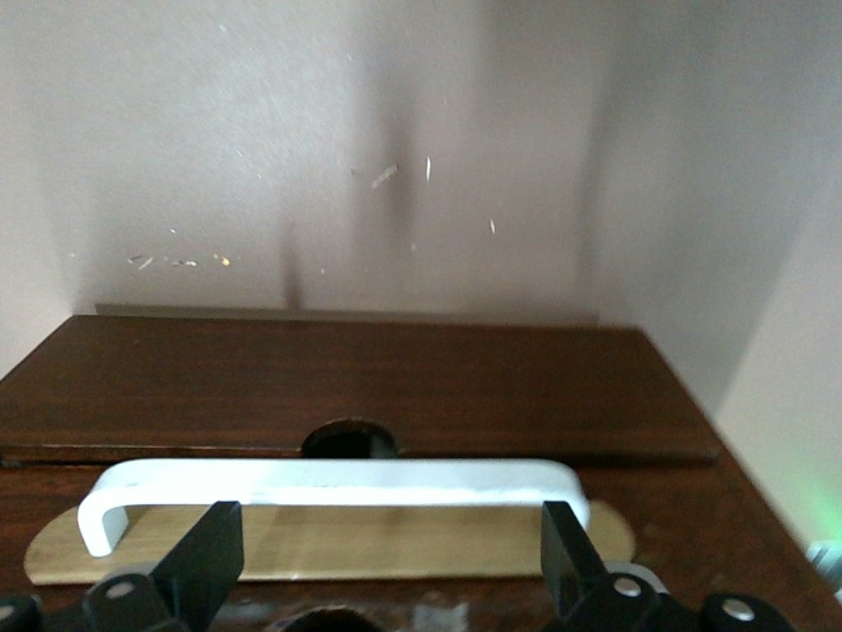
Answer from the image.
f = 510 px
1. Figure out whether the handle @ column 330, row 485 lies left or right of the hand.
I'm going with left.
2. To get the handle @ column 330, row 485 straight ahead of the gripper, up or down in its camera view?
Shift up.
